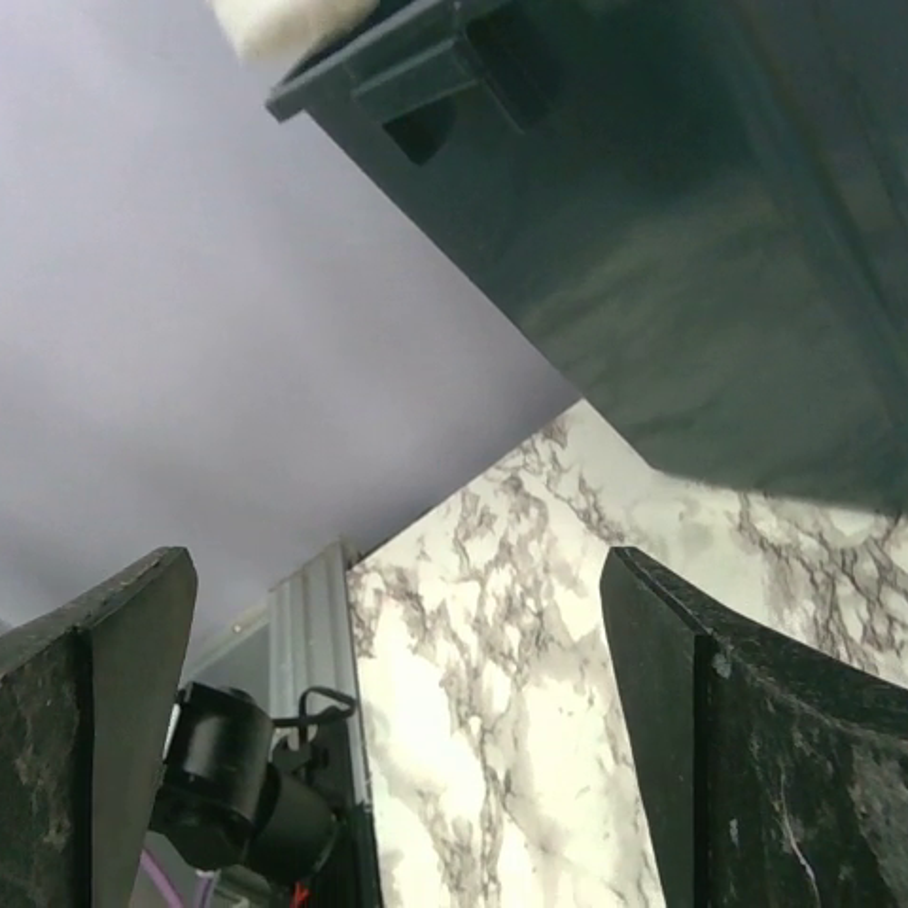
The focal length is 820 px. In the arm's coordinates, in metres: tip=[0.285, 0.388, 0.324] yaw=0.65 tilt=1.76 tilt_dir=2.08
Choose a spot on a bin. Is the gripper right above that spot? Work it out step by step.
Bin: at (768, 197)
Going straight down, the gripper lands: below the picture
Offset right in the picture ≈ 0.106 m
Offset up in the picture ≈ 0.177 m
Picture right, in the arm's axes = (cos(yaw), sin(yaw)) = (cos(0.65), sin(0.65)) = (0.796, 0.605)
Picture up, in the arm's axes = (-sin(yaw), cos(yaw)) = (-0.605, 0.796)
Move = offset right × picture right + offset up × picture up = 0.106 × (0.796, 0.605) + 0.177 × (-0.605, 0.796) = (-0.023, 0.205) m
Target = tip + move = (0.285, 0.388) + (-0.023, 0.205) = (0.262, 0.593) m
Distance to move = √((-0.023)² + 0.205²) = 0.206 m
Lined up (within 0.02 m)? 0.206 ≥ 0.02, so no
